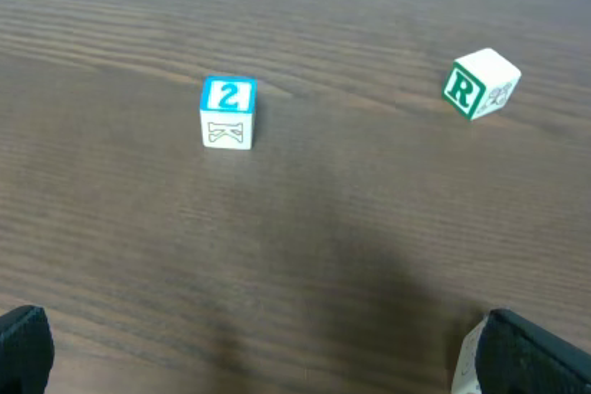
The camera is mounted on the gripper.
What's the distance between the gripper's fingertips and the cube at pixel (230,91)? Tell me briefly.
Something like 0.187 m.
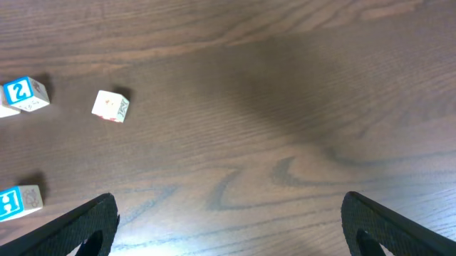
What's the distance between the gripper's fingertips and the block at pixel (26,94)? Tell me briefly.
Something like 0.313 m.
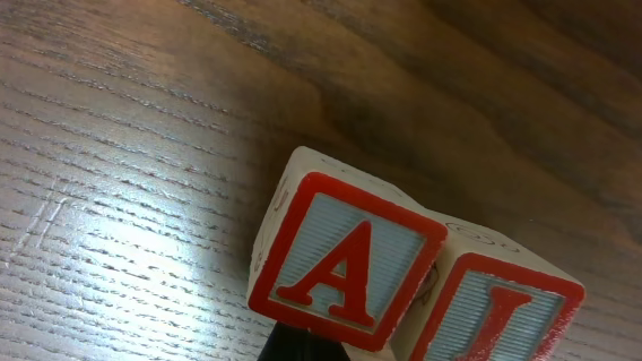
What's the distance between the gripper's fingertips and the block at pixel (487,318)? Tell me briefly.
Something like 0.046 m.
